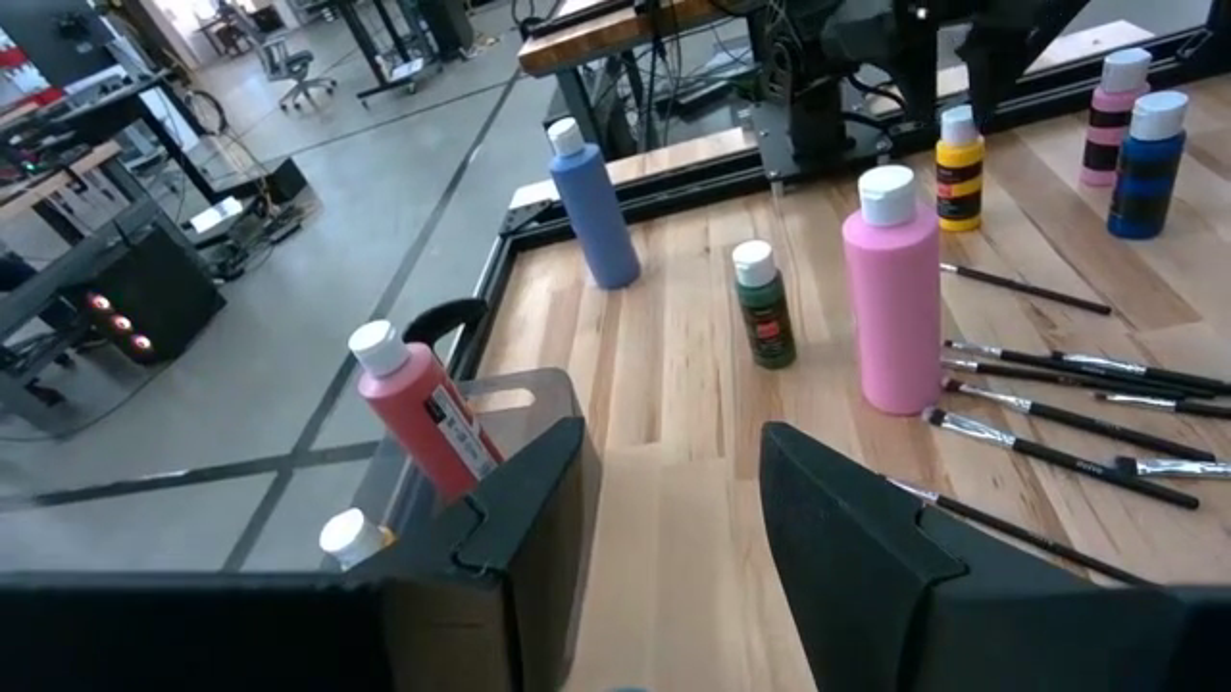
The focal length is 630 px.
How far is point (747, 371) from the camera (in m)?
0.485
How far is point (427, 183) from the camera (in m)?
3.668
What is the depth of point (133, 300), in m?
2.854
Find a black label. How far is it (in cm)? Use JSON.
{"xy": [1101, 160], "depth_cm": 49.8}
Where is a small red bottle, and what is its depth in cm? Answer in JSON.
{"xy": [408, 391], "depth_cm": 38.2}
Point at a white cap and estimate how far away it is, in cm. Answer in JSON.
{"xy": [1160, 108], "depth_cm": 40.1}
